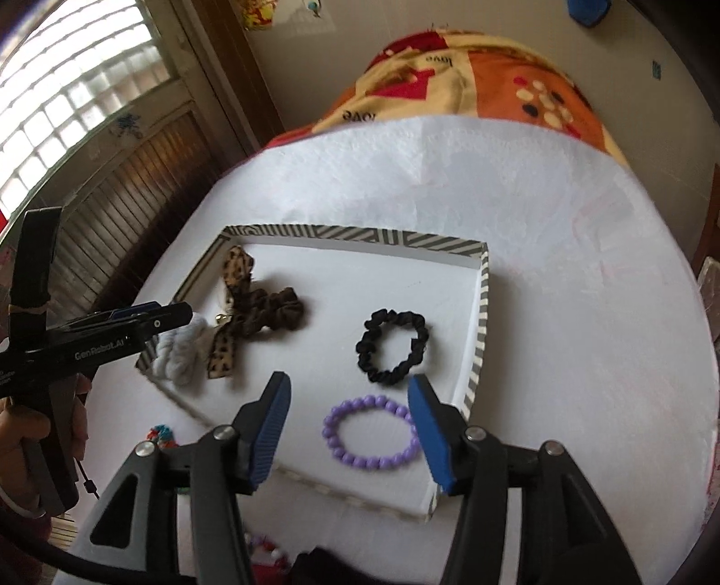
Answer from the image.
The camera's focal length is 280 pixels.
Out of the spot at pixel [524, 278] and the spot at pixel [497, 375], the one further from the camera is the spot at pixel [524, 278].
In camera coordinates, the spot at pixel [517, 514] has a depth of 0.125 meters.
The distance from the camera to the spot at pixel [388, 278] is 0.271 meters.
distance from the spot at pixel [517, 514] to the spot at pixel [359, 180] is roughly 0.380 meters
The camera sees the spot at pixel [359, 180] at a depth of 0.333 meters.
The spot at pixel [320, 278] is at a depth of 0.291 meters.
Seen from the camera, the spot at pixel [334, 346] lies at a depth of 0.239 meters.
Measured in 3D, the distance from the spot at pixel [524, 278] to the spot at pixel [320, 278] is 0.210 meters.
